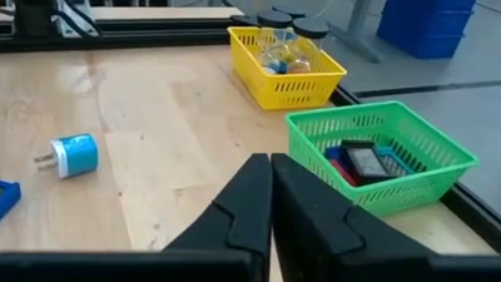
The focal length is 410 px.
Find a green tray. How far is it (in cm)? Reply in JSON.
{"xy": [383, 123], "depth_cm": 45.1}
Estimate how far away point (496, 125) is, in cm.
225.3
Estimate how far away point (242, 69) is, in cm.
54.6
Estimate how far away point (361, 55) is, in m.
2.883
